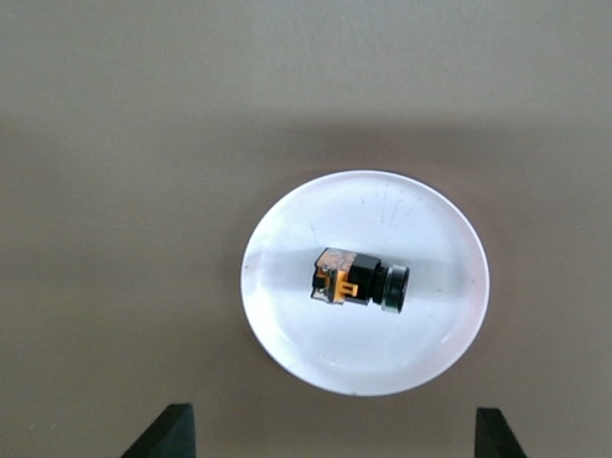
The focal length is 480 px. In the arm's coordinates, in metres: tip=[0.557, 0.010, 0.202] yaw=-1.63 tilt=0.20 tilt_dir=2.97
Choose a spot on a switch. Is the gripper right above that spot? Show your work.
Switch: pixel (361, 282)
Going straight down, the gripper lands at: (359, 237)
Offset right in the image ≈ 0.001 m
Offset up in the image ≈ -0.022 m
Image right, in the arm's axes = (cos(yaw), sin(yaw)) = (cos(-1.63), sin(-1.63)) = (-0.059, -0.998)
Image up, in the arm's axes = (-sin(yaw), cos(yaw)) = (0.998, -0.059)
Move = offset right * image right + offset up * image up = 0.001 * (-0.059, -0.998) + (-0.022) * (0.998, -0.059) = (-0.022, 0.000) m
New position = tip + move = (0.557, 0.010) + (-0.022, 0.000) = (0.535, 0.010) m
Length of the move = sqrt((-0.022)^2 + 0.000^2) = 0.022 m
Lined up (within 0.02 m)? 0.022 >= 0.02, so no
